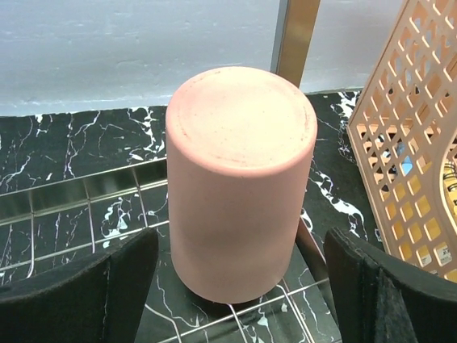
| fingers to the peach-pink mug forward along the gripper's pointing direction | 0.7 inches. |
